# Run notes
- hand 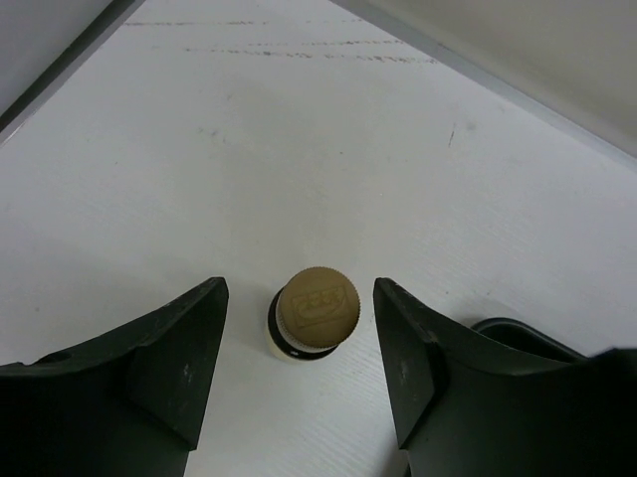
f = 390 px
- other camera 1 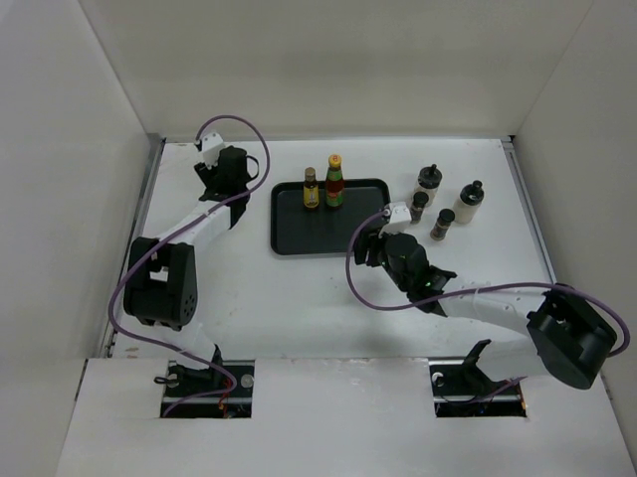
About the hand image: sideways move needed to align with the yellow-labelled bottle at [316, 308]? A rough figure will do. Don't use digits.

seven millimetres right

